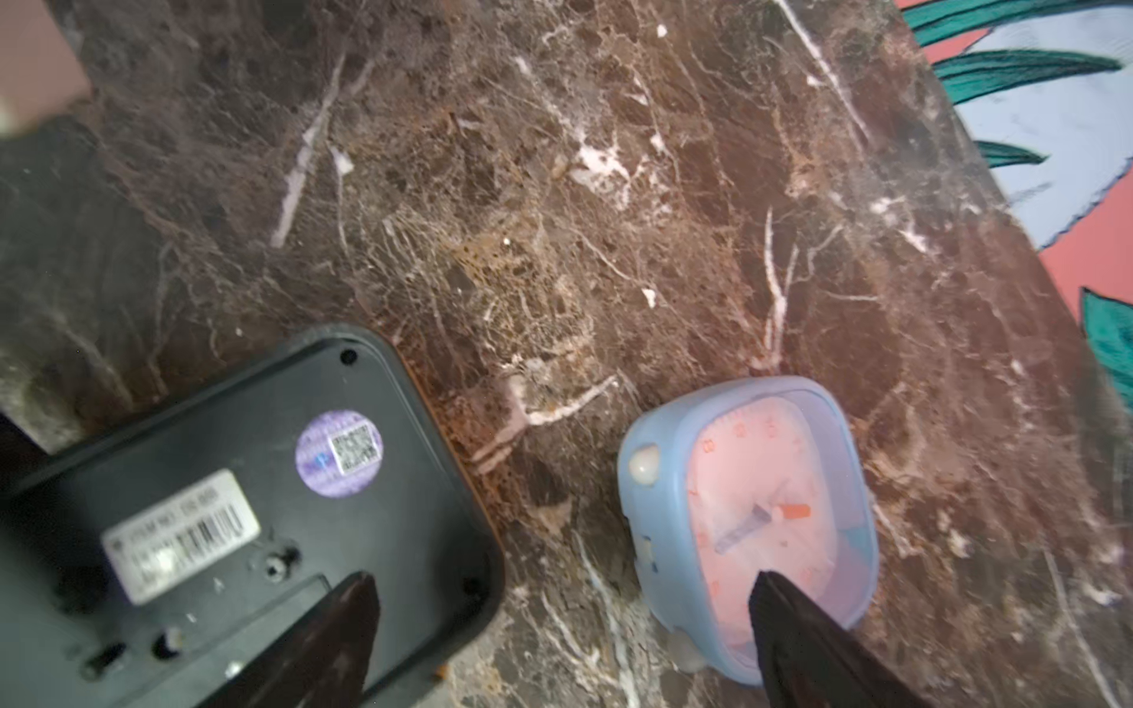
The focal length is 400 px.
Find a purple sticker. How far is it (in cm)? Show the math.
Position in the image: (340, 448)
Edge pixels: (309, 423), (369, 483)
Apparent span = sqrt((369 - 309)**2 + (483 - 423)**2) = 85 px
Actual span ~ 2.4 cm
Depth = focal length * actual span / apparent span = 400 * 2.4 / 85 = 11.3 cm
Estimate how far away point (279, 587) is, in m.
0.110
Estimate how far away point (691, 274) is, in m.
0.195
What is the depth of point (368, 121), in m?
0.169
